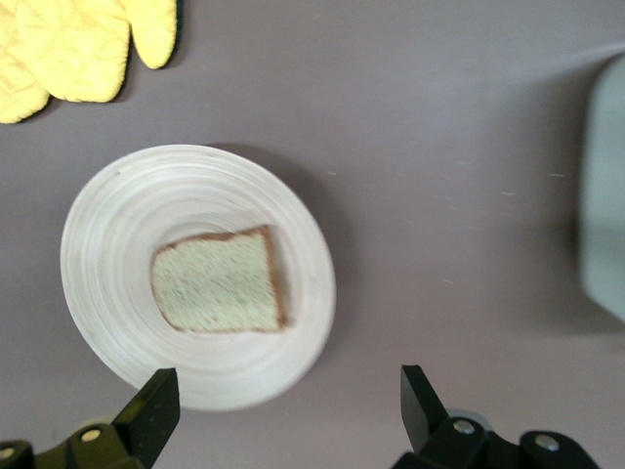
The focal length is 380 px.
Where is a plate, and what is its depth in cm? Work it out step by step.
Location: (159, 195)
Edges: (65, 222), (329, 329)
Apparent size = sqrt((329 - 65)^2 + (329 - 222)^2) = 285 px
Physical size: about 30.1 cm
Distance = focal length * physical size / apparent size = 380 * 30.1 / 285 = 40.1 cm
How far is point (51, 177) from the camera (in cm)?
42.5
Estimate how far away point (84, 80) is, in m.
0.38
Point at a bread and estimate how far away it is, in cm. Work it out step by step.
Location: (216, 283)
Edges: (209, 234), (222, 331)
Apparent size = sqrt((222 - 209)^2 + (331 - 234)^2) = 98 px
Physical size: about 11.0 cm
Distance = focal length * physical size / apparent size = 380 * 11.0 / 98 = 42.7 cm
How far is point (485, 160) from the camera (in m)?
0.38
